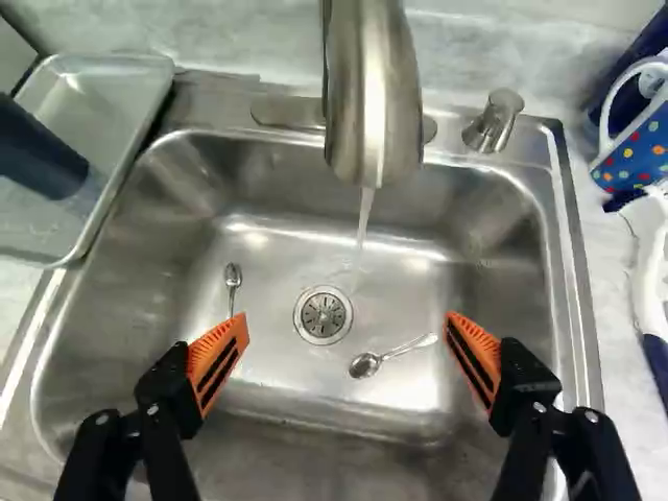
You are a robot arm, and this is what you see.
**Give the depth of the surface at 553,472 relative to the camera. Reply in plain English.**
The distance from the camera to the surface at 553,472 is 22.4 centimeters.

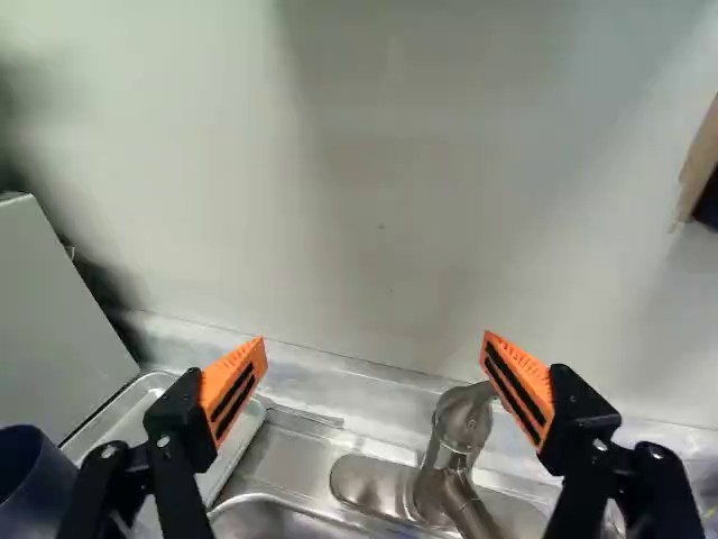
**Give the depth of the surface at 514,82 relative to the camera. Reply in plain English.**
The distance from the camera to the surface at 514,82 is 18.9 centimeters.

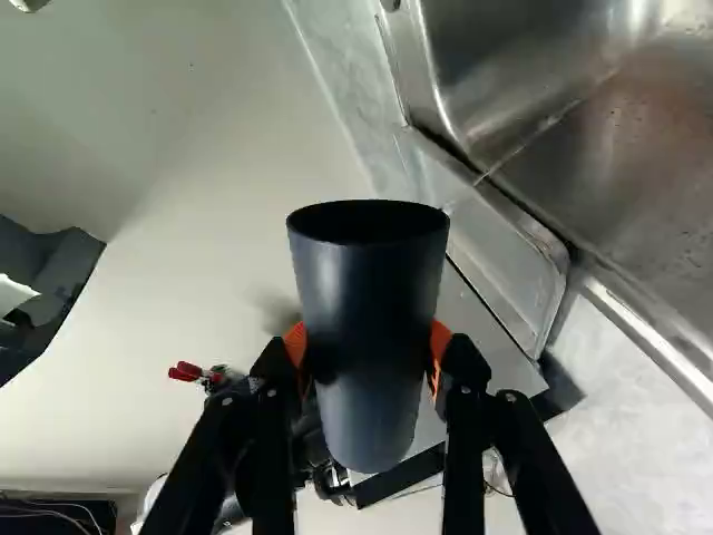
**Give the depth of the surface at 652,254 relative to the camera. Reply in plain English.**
The distance from the camera to the surface at 652,254 is 17.6 centimeters.

